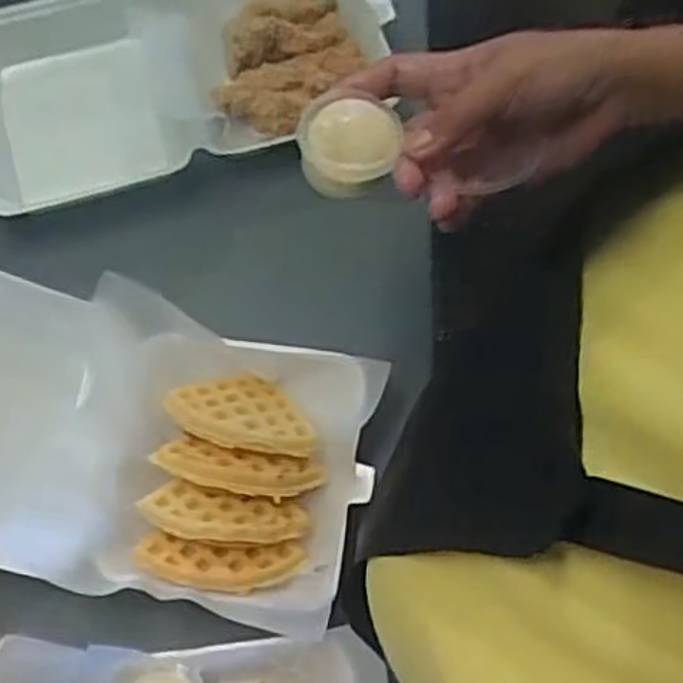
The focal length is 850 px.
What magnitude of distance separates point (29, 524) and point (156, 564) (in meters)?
0.090

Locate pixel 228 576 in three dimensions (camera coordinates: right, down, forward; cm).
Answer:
(-7.4, 15.4, 54.0)

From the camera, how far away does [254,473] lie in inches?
21.71

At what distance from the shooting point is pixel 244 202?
67.5cm

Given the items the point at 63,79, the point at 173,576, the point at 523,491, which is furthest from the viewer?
the point at 63,79

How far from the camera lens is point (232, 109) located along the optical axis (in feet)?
2.244

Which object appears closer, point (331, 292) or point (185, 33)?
point (331, 292)

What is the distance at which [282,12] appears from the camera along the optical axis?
0.708m

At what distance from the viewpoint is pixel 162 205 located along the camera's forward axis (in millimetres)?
664

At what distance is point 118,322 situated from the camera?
58.6 cm

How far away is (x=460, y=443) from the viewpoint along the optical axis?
0.626 meters

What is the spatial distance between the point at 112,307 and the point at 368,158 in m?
0.220

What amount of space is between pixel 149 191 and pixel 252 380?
0.178m

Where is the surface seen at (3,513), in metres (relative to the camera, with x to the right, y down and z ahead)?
(-0.223, 0.113, 0.534)

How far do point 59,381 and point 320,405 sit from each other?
0.185m

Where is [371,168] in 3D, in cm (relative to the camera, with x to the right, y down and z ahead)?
(1.5, -9.1, 46.6)

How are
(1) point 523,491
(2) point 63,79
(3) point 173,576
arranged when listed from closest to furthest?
(3) point 173,576
(1) point 523,491
(2) point 63,79

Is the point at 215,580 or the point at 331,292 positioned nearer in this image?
the point at 215,580

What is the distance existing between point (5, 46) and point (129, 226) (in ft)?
0.633

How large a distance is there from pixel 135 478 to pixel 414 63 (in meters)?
0.311

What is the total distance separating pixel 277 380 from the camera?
61.0 centimetres

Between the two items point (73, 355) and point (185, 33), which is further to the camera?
point (185, 33)

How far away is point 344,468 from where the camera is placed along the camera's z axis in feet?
1.869
